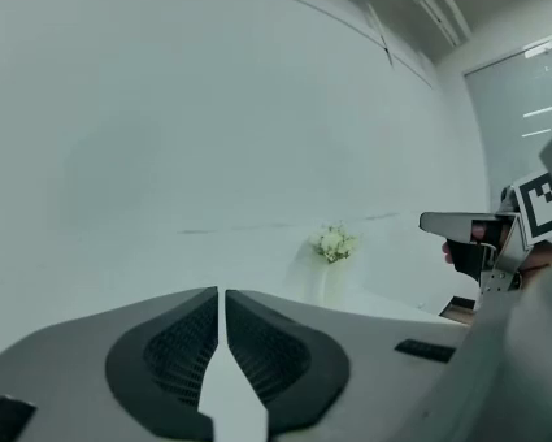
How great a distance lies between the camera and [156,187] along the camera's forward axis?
44.4 centimetres

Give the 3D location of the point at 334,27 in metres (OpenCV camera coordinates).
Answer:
(0.405, -1.044, 0.808)

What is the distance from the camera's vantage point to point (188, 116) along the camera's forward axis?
1.548 feet

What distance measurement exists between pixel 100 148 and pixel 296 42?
890 millimetres

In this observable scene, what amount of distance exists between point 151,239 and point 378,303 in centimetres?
103.3

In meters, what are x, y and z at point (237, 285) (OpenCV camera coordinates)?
(-0.110, 0.195, 0.577)

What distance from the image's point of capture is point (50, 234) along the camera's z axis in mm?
301

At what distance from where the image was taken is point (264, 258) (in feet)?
2.026

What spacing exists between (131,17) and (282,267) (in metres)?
1.017

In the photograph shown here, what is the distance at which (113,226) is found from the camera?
0.393 m

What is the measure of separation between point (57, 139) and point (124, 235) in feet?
1.104

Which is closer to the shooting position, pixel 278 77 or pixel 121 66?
pixel 121 66

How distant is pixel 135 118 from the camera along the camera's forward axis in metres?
0.395

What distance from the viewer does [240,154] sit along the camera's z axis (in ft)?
1.841

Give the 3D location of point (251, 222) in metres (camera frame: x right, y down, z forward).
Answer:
(-0.073, 0.007, 0.590)

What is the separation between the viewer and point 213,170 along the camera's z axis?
52.2 cm

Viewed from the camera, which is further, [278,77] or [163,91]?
[278,77]

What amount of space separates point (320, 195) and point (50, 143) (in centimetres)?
88.0

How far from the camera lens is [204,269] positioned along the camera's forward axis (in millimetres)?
525

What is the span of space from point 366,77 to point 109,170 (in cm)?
128.2

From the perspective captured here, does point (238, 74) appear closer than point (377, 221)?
Yes
